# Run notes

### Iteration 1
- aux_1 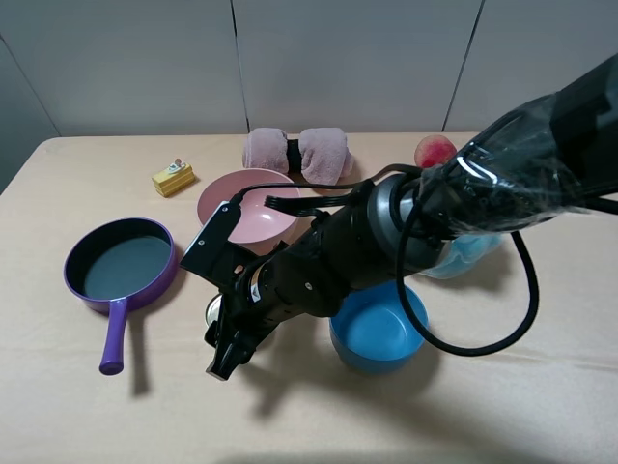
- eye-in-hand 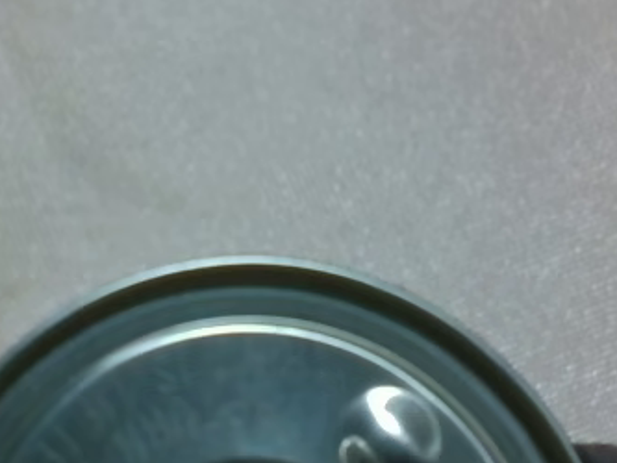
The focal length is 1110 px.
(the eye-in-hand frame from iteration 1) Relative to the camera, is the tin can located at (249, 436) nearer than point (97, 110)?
yes
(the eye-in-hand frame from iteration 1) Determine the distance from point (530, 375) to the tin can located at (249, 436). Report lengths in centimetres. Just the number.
5.9

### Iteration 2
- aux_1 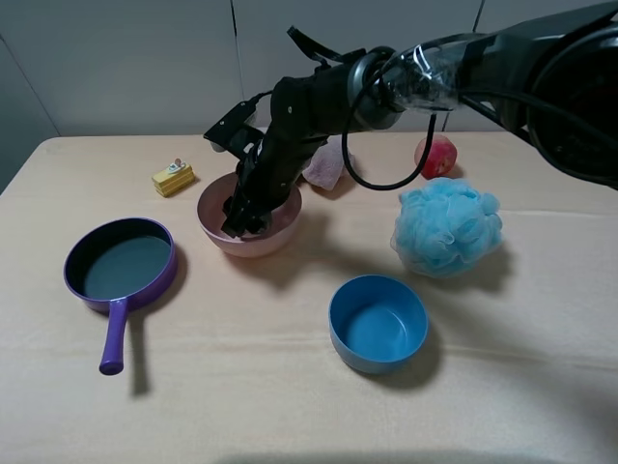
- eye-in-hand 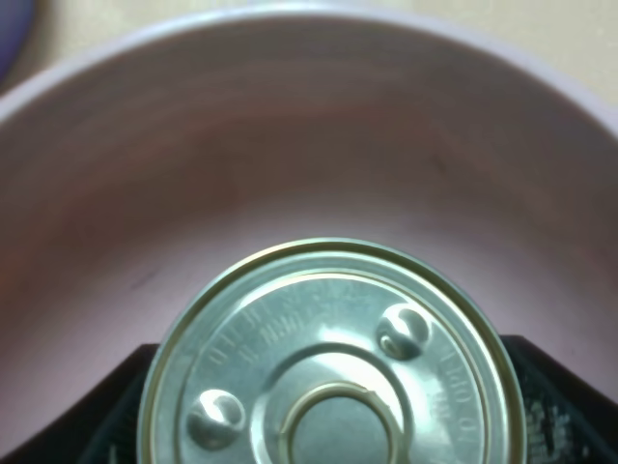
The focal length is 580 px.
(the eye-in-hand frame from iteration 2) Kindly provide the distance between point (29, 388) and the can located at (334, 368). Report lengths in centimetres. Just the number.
7.2
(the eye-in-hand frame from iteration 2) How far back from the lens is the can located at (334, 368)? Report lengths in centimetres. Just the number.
9.2
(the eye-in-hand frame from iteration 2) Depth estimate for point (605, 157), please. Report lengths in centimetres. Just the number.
9.8
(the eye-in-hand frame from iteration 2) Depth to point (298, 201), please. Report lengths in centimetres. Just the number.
14.4
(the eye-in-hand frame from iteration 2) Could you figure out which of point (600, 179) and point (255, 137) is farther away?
point (255, 137)
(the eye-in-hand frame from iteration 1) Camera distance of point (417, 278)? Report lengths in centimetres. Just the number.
14.2
